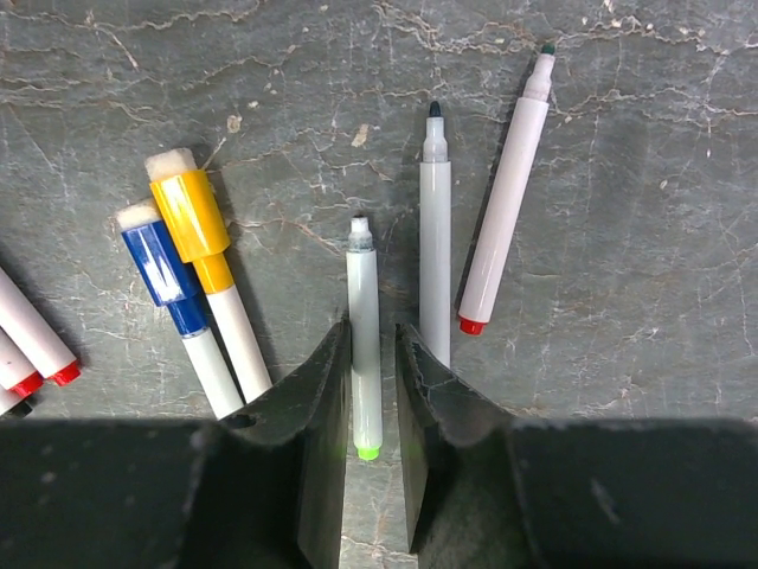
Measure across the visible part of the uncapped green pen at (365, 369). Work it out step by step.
Real size ≈ 8.2 cm
Opposite edges: (359, 217), (369, 460)
Size in pixels = √((369 - 359)² + (460 - 217)²) = 243 px
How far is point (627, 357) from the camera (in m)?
0.160
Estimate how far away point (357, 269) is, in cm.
13.8
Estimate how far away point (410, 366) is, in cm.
10.5
